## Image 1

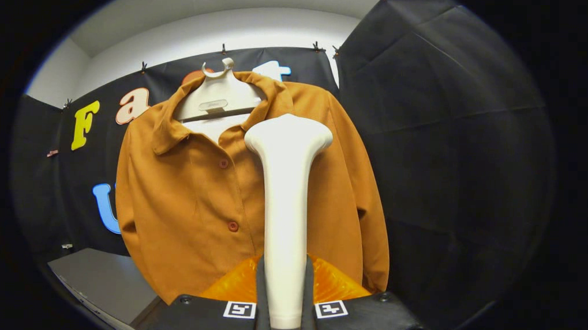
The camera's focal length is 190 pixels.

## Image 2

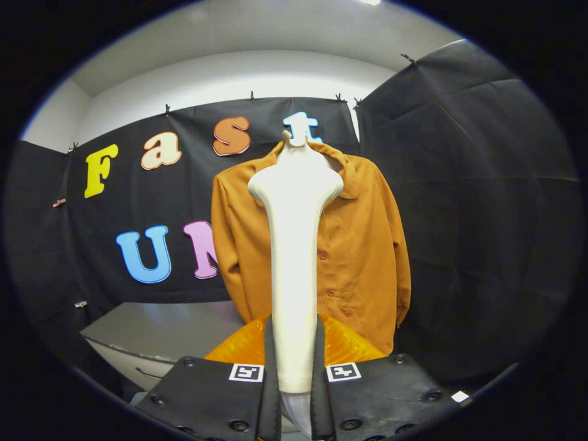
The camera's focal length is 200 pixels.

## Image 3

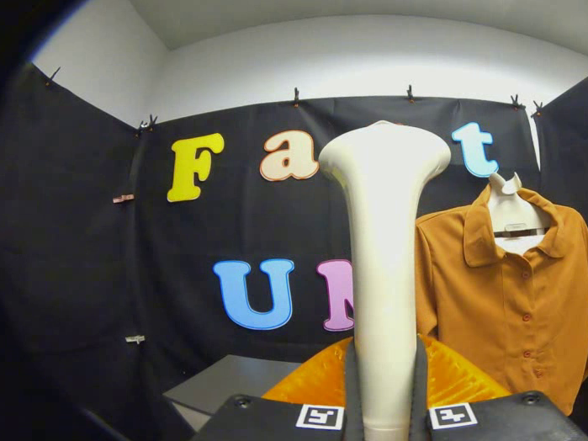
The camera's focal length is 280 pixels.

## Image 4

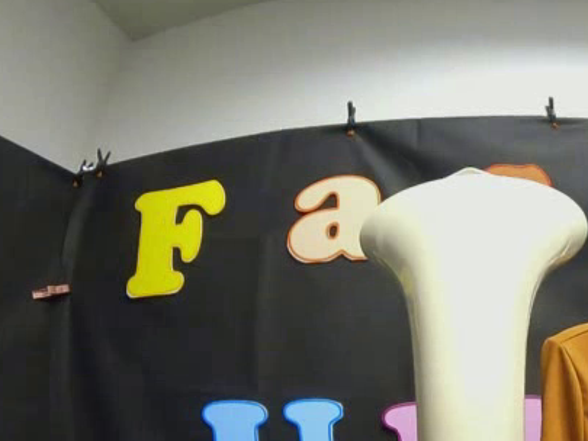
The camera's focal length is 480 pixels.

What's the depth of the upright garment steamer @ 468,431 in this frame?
Looks like 102 mm.
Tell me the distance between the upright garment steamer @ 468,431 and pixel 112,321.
My estimate is 1153 mm.
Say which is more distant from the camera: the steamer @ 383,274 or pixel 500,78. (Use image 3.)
Pixel 500,78 sits farther back.
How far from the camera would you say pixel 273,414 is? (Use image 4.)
Looks like 929 mm.
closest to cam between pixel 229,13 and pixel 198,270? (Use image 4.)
Pixel 198,270 is closest.
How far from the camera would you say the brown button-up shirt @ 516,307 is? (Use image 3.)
About 346 mm.
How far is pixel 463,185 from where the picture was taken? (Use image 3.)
Estimated at 901 mm.
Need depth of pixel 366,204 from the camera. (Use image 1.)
That's 249 mm.
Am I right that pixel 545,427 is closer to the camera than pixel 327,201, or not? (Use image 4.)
yep
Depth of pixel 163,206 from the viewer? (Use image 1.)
222 mm, roughly.
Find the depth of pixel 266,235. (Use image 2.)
Estimated at 407 mm.
